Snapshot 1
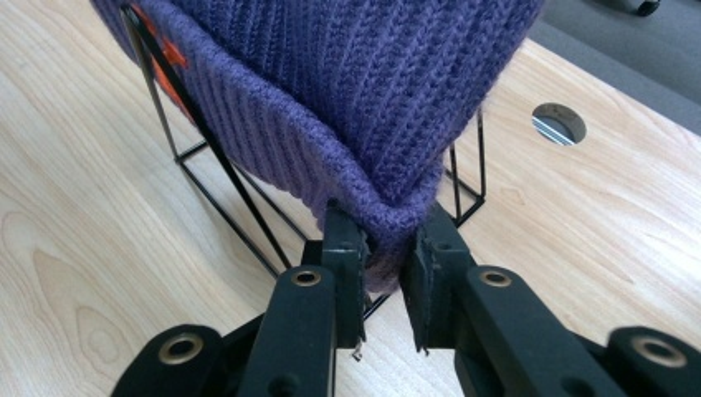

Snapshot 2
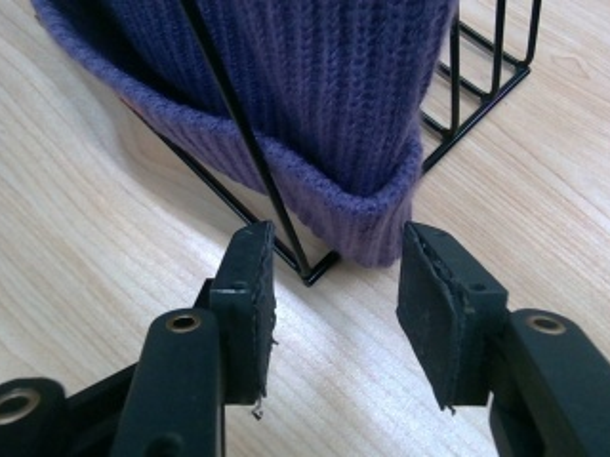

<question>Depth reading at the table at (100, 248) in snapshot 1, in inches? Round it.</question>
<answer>10 in</answer>
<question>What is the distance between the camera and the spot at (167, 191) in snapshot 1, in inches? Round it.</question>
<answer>11 in</answer>
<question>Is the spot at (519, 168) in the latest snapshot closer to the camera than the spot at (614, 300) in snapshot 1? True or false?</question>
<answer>true</answer>
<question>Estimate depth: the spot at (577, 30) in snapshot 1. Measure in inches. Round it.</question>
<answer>52 in</answer>
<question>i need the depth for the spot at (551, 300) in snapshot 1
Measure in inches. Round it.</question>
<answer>10 in</answer>
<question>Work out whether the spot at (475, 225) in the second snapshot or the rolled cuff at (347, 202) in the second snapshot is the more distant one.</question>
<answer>the spot at (475, 225) in the second snapshot</answer>
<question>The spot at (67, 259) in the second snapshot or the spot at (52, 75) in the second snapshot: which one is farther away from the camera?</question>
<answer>the spot at (52, 75) in the second snapshot</answer>
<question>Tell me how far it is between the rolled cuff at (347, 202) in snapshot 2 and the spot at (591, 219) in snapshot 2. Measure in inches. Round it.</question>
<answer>5 in</answer>
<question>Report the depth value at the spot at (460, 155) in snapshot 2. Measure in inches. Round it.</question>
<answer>7 in</answer>
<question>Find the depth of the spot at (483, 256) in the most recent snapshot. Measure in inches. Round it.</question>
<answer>7 in</answer>
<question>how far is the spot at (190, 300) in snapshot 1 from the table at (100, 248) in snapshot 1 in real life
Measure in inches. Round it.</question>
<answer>3 in</answer>
